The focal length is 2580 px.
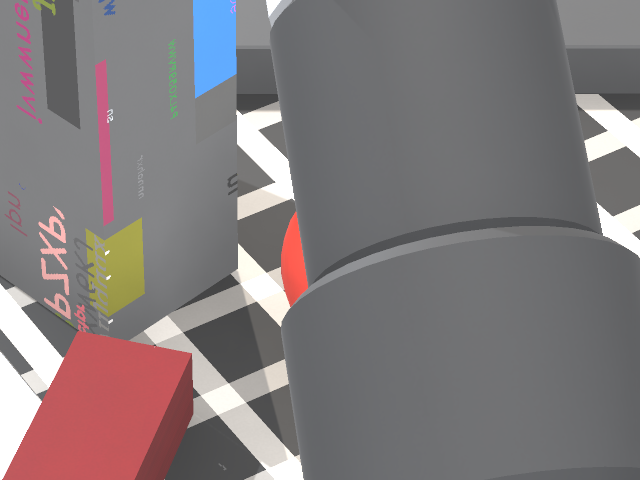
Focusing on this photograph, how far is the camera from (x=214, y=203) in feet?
2.717

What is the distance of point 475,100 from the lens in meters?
0.450

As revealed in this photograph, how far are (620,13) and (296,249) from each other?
0.198 meters

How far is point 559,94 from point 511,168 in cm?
2.3

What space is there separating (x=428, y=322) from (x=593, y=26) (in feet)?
1.678

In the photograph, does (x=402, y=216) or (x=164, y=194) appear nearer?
(x=402, y=216)

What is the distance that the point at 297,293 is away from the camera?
2.625ft

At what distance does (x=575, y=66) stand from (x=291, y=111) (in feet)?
1.534

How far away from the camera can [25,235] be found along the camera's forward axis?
827mm

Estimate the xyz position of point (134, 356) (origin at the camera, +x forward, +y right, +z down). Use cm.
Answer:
(78.7, -5.7, 3.6)

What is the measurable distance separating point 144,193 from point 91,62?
0.200 ft

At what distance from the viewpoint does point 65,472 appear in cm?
74.9

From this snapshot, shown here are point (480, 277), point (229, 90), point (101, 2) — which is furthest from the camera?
point (229, 90)

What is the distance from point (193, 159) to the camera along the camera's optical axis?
0.808 metres

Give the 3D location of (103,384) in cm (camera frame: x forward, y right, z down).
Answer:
(77.7, -6.5, 4.4)

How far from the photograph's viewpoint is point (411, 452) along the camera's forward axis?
0.426 m

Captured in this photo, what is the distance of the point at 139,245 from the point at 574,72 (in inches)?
7.83

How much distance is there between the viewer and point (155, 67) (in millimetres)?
772

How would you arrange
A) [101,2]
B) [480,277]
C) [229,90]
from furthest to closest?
1. [229,90]
2. [101,2]
3. [480,277]

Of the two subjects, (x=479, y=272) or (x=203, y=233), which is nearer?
(x=479, y=272)

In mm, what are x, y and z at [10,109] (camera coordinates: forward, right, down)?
(797, -96, -40)

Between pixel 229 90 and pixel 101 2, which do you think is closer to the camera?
pixel 101 2

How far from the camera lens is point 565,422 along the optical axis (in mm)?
425
